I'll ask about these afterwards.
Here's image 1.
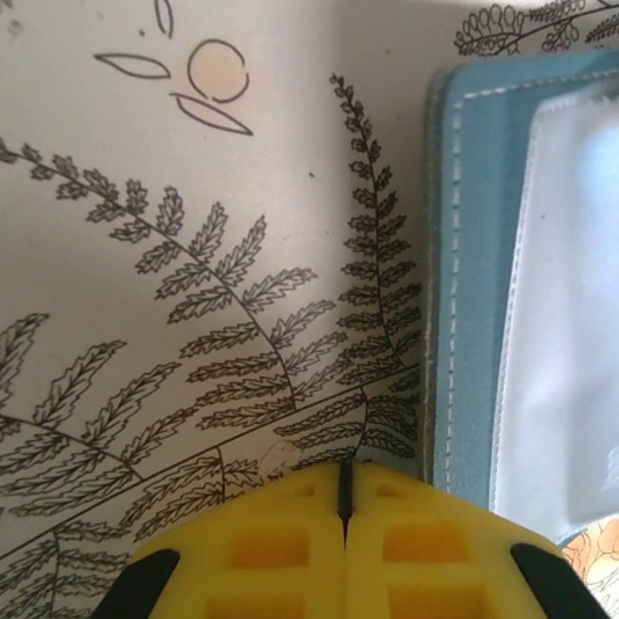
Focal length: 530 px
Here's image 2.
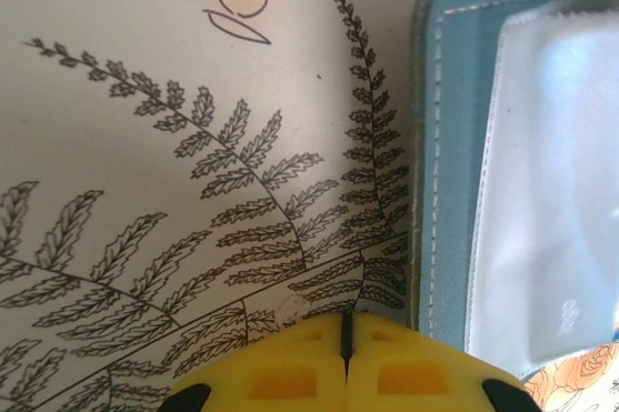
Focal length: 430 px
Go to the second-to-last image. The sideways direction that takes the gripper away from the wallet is left.
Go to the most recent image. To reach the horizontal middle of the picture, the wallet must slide left.
